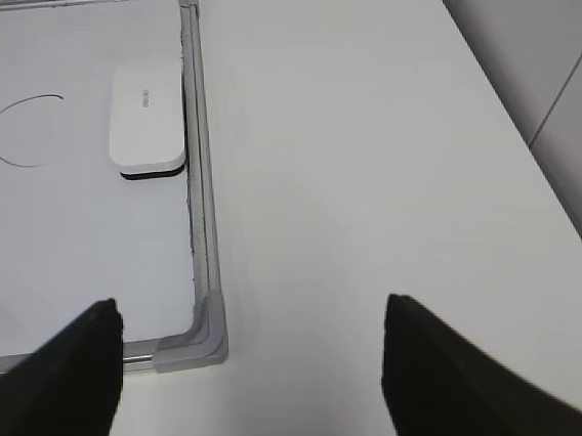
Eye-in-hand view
Determine the physical width of the eraser. (in centimetres) No need to be exact.
Approximately 6 cm.
how far away is the eraser from the camera in this shot
(in centimetres) No need to be exact.
Approximately 42 cm.
